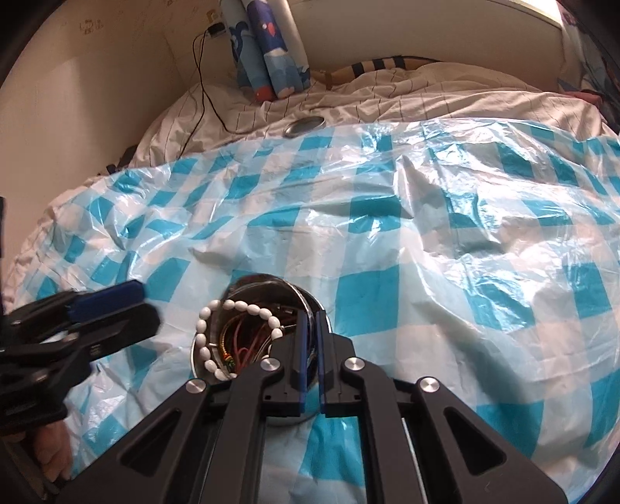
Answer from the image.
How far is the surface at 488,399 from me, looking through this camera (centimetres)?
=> 9.8 centimetres
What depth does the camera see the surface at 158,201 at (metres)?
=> 0.436 metres
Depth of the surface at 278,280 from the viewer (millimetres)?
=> 169 millimetres
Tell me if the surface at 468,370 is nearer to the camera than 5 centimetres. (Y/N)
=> N
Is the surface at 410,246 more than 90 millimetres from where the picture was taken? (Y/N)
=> Y
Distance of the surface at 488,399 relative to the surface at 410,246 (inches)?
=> 5.6 inches
